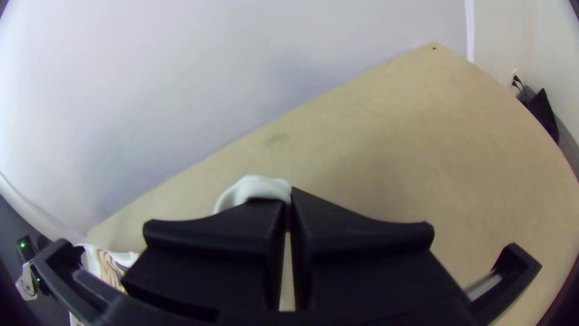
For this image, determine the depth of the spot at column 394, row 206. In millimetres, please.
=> Looks like 157 millimetres.
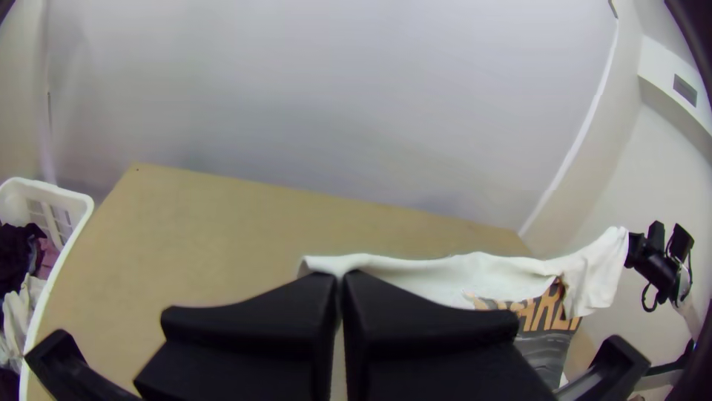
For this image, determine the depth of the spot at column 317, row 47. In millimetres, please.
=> Looks like 440 millimetres.
